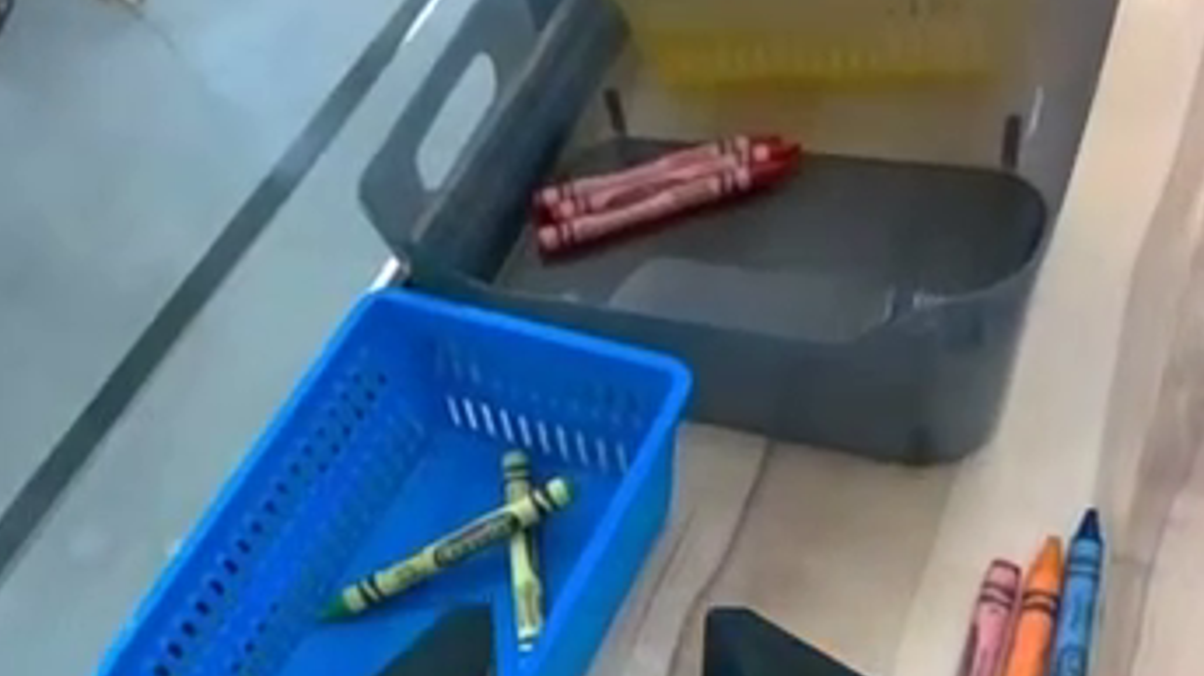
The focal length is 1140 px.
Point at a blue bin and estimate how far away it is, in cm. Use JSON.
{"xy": [418, 534], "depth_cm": 36.4}
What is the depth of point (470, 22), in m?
0.39
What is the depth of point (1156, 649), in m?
0.28
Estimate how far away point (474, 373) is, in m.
0.35
